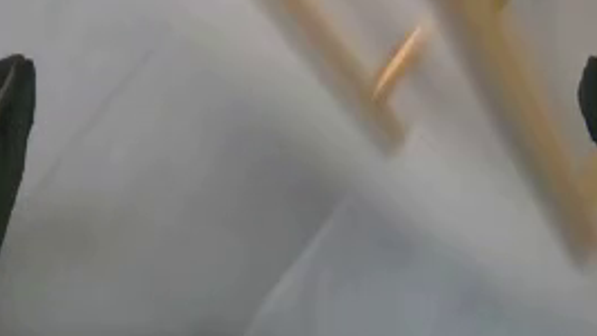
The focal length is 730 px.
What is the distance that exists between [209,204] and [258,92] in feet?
0.467

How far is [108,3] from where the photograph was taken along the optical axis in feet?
2.131

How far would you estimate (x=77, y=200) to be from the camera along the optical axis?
0.732m

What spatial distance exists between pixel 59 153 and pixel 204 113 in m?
0.157

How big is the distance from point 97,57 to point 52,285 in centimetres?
25.2

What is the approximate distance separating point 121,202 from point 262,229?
20.2cm

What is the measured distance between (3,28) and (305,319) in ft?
1.738

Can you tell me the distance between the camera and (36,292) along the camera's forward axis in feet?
2.477

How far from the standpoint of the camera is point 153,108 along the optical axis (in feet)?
2.404

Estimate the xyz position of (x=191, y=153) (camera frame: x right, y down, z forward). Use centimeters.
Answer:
(-11.7, -1.7, 78.6)

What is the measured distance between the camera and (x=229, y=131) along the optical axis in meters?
0.802

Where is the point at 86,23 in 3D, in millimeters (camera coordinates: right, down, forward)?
(-195, -132, 648)

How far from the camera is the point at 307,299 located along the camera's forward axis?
0.961 m

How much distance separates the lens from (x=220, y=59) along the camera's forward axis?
2.447 feet

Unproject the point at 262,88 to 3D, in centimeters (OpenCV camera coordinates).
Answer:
(-3.9, -8.4, 76.2)

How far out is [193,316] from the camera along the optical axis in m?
0.902

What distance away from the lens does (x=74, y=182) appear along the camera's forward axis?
720mm
